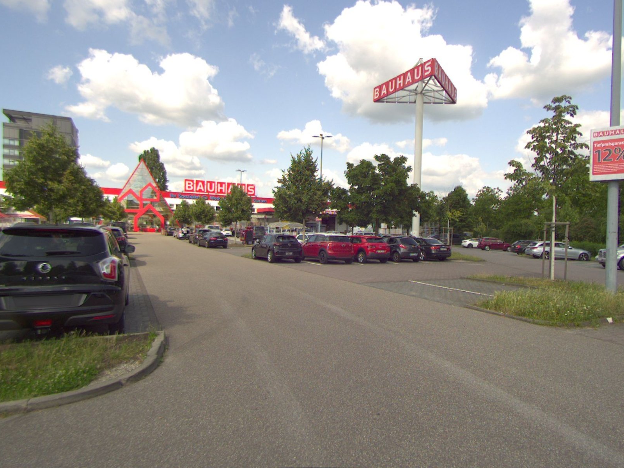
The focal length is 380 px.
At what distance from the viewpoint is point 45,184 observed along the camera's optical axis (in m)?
17.4

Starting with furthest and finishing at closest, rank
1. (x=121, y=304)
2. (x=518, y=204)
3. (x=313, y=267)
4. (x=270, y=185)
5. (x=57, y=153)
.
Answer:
1. (x=518, y=204)
2. (x=270, y=185)
3. (x=57, y=153)
4. (x=313, y=267)
5. (x=121, y=304)

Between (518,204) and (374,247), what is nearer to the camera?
(374,247)

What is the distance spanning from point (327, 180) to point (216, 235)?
14.2 metres

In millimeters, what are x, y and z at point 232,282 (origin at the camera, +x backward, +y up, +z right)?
(-10891, -1307, -2236)

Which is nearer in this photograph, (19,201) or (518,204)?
(19,201)

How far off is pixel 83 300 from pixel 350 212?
2250cm

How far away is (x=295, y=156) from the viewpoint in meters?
24.0

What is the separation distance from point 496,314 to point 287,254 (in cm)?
1311

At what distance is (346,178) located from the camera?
1137 inches

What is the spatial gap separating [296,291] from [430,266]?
1078 cm

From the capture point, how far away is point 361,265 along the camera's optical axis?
17.6 m

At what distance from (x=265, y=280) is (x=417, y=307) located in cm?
496

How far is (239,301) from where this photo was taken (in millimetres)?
7998

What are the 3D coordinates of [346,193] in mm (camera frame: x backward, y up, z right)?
(-26174, 2640, 2385)

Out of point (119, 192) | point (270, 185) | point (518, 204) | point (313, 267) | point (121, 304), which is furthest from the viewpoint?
point (119, 192)

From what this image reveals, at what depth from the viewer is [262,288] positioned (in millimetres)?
9611

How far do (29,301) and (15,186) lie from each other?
50.4 feet

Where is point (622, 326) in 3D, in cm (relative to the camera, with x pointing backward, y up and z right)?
(-655, -154, 539)

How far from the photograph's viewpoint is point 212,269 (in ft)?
45.0

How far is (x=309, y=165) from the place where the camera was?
958 inches

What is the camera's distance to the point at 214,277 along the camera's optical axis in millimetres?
11618

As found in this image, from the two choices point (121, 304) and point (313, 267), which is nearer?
point (121, 304)
